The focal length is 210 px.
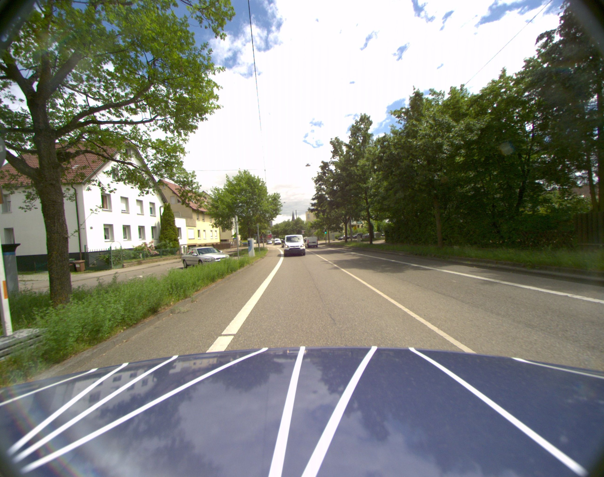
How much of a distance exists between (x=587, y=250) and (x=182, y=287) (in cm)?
1533

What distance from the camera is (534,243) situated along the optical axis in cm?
1072

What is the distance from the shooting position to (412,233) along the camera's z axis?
2241 cm

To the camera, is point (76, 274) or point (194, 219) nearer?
point (76, 274)

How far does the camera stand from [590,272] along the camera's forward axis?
19.7 feet

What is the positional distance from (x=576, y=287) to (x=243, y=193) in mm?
24891

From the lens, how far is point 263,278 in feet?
30.3

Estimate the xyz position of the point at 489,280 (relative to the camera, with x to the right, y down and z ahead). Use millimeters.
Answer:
(6436, 1348, 7312)

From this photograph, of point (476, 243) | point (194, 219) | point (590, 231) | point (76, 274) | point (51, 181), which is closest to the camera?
point (51, 181)

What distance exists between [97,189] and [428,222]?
882 inches

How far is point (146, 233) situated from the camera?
80.9 feet

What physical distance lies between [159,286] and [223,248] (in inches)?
1336

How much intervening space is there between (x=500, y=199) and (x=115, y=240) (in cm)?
3072

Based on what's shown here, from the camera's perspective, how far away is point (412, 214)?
21695 millimetres

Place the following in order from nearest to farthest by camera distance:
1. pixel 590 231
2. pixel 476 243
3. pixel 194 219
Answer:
1. pixel 590 231
2. pixel 476 243
3. pixel 194 219

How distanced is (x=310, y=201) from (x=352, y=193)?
16.0 m

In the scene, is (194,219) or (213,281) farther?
(194,219)

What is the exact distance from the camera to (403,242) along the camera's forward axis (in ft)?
82.3

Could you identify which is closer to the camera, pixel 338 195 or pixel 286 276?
pixel 286 276

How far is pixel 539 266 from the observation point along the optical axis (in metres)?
7.19

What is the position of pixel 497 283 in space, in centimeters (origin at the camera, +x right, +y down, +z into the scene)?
(630, 137, 687)

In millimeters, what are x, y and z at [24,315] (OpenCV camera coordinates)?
(-6417, 1710, 4889)

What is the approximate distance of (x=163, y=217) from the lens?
26.2 meters
